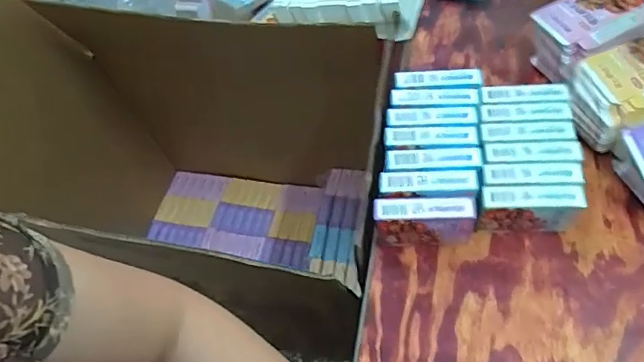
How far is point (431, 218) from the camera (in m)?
0.478
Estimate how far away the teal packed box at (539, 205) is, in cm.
49.4
